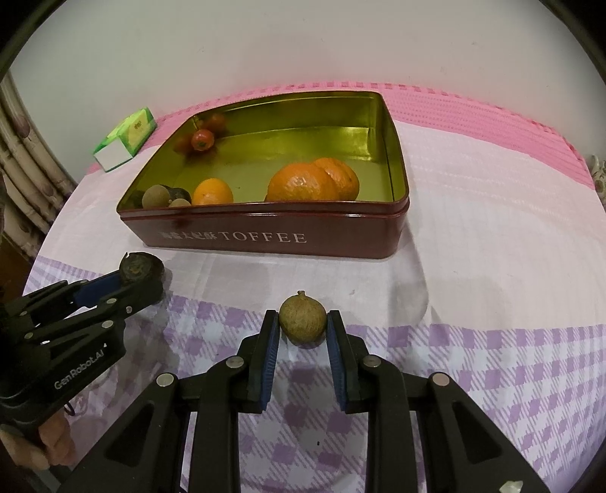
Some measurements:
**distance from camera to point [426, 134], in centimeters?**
Depth: 21.9 centimeters.

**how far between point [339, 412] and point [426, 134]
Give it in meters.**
The distance is about 0.288 meters.

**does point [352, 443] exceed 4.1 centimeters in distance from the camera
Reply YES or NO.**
YES

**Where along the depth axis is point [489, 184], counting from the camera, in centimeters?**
Looks like 16.9 centimeters.

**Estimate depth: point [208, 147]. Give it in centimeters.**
Roughly 25.7 centimeters from the viewpoint.

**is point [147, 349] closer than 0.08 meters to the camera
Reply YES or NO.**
NO

